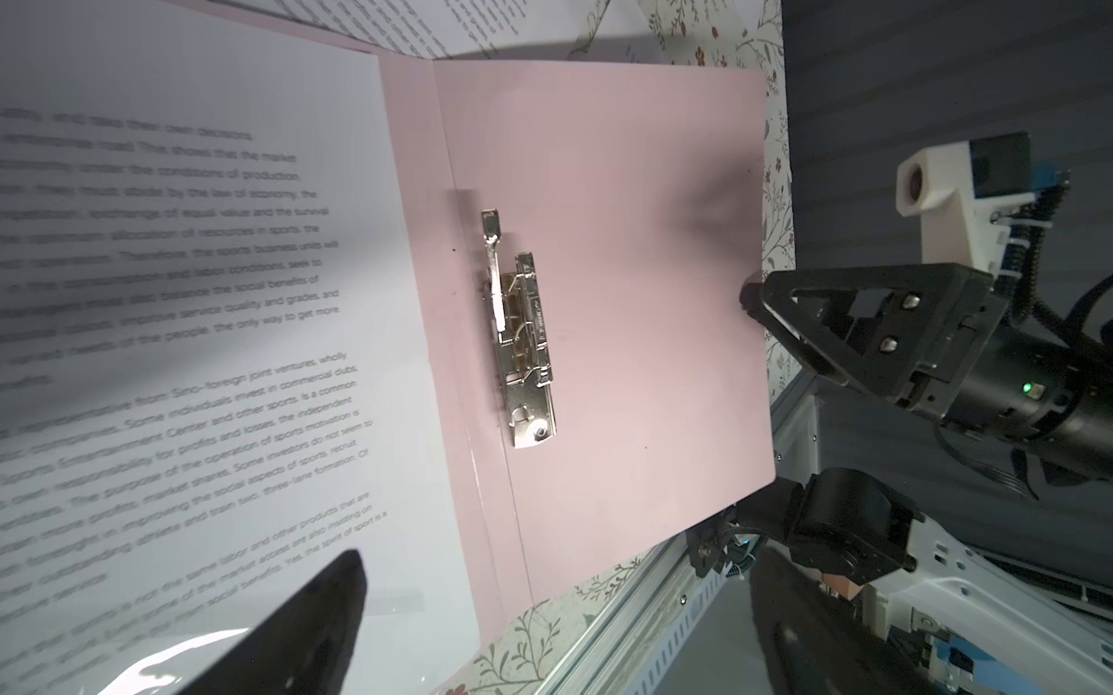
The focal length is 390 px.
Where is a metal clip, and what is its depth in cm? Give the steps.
Location: (512, 291)
Edge pixels: (493, 331), (544, 321)
Apparent span = √((544 − 493)² + (331 − 321)²) = 52 px
Real span ≈ 2.9 cm
Distance = focal length × real span / apparent span = 390 × 2.9 / 52 = 21.8 cm
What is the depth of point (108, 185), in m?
0.128
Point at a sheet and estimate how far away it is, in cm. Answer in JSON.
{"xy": [222, 430], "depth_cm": 15.1}
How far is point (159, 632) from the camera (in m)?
0.143
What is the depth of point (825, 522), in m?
0.350
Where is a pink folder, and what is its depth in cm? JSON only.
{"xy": [612, 157], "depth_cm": 24.2}
